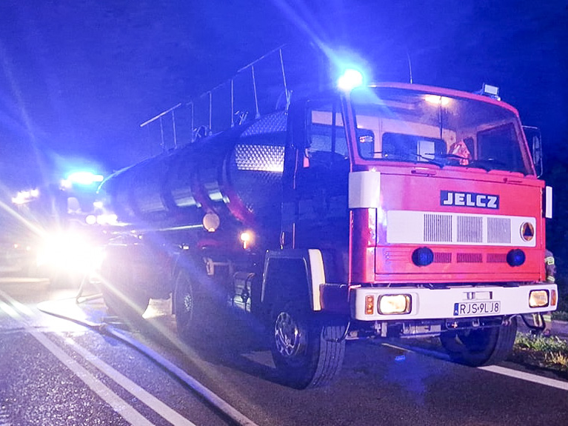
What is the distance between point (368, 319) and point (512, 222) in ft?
6.21

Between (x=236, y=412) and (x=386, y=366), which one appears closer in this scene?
(x=236, y=412)

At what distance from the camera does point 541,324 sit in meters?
5.85

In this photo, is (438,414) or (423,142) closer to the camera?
(438,414)

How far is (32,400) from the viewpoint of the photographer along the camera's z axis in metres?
5.36

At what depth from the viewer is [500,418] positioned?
15.9ft

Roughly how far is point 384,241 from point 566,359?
2.76 metres

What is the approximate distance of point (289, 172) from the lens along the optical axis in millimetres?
6176

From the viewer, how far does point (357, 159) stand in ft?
17.3

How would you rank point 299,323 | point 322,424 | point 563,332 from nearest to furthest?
point 322,424 < point 299,323 < point 563,332

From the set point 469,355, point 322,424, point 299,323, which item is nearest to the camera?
point 322,424

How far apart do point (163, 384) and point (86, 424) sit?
1.23m

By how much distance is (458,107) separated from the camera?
20.1ft

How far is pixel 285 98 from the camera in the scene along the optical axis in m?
6.92

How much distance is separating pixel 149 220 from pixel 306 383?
585 centimetres

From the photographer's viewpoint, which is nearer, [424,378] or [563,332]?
[424,378]

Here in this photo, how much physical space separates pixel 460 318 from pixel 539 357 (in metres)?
2.10

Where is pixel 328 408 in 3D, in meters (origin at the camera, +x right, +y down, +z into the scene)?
(0.37, 1.65, 5.18)

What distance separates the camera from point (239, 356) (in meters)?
7.33

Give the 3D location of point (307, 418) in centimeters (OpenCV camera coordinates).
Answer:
(19, 164, 487)

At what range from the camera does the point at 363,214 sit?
5063 mm

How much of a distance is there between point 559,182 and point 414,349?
344 inches

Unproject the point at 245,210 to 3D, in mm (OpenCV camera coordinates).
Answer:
(-457, -27, 7278)
